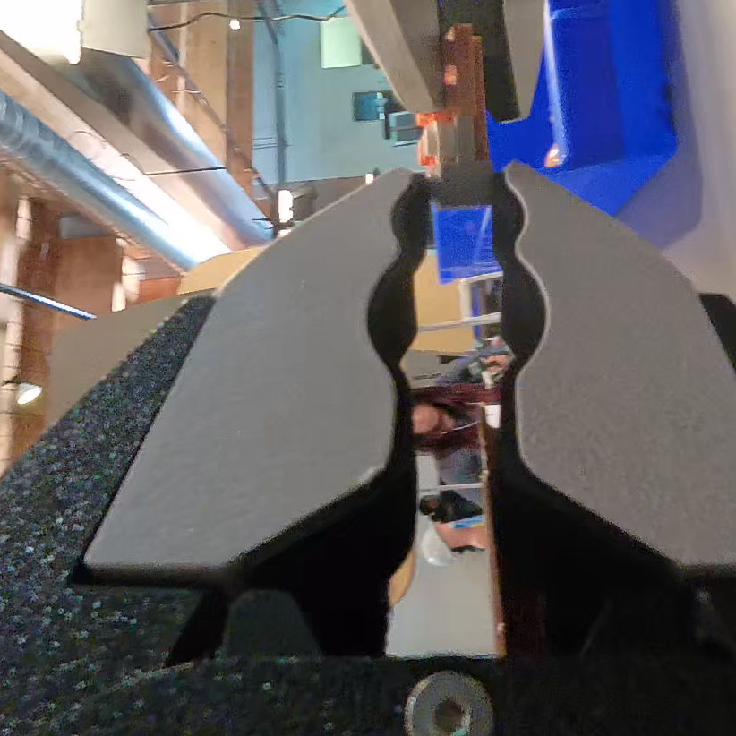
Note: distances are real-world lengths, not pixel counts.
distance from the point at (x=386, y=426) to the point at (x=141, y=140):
481.9 cm
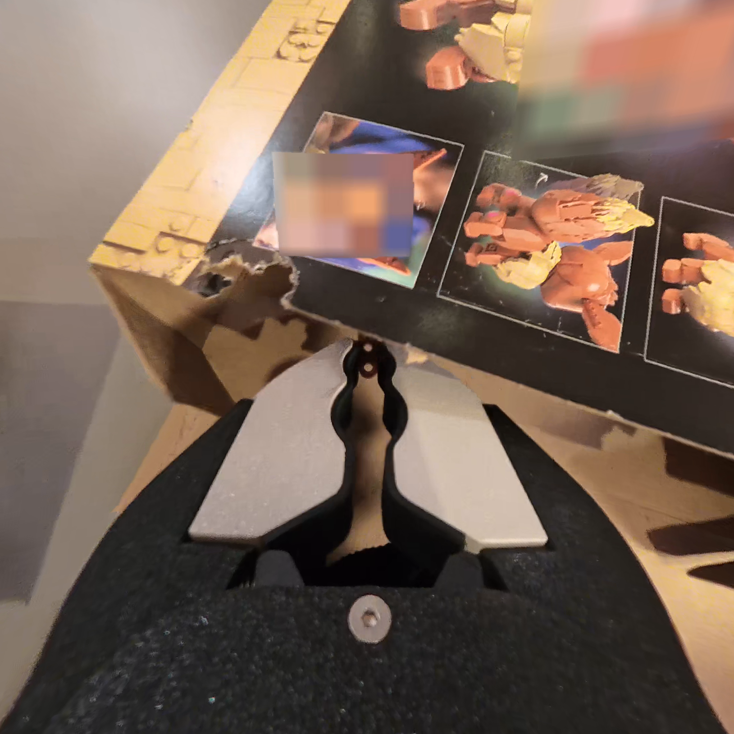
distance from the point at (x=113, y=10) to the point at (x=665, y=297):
39.2 cm
